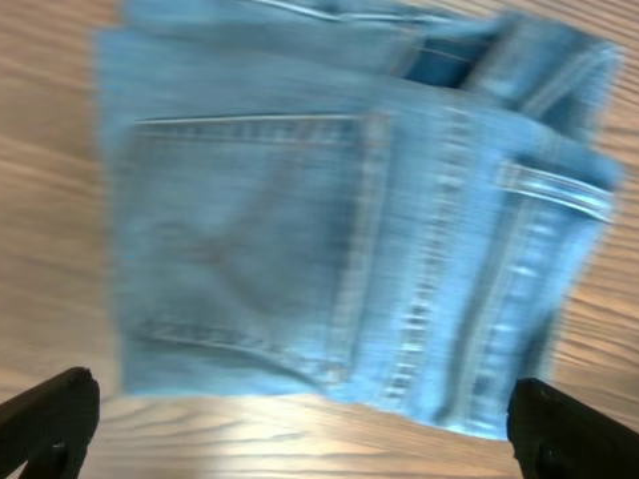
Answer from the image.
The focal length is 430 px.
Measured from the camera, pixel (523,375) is 32.0 centimeters away.
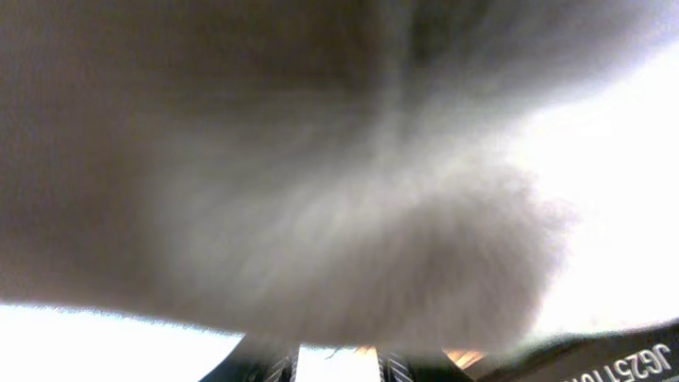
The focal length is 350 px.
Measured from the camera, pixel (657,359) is 9.9 centimeters away.
